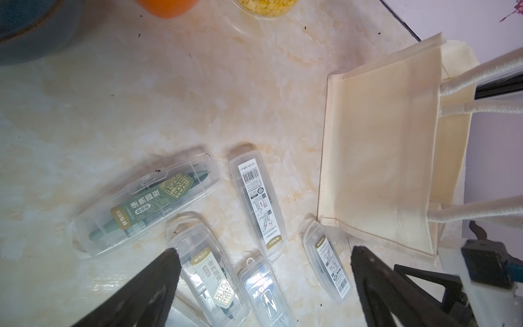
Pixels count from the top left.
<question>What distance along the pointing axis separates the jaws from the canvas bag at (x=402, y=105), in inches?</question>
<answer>Looks like 6.4in.</answer>
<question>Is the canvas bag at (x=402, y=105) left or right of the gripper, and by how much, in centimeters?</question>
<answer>It's 17.0cm right.</answer>
